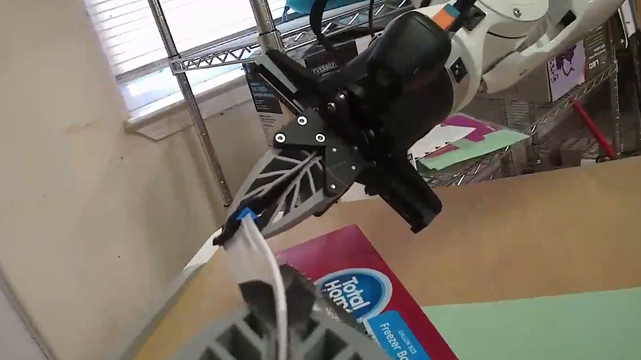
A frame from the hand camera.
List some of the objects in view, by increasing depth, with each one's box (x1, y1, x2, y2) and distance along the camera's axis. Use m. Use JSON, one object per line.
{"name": "green paper sheet", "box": [420, 129, 529, 170], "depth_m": 0.959}
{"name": "metal wire shelf", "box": [419, 65, 612, 187], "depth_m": 1.116}

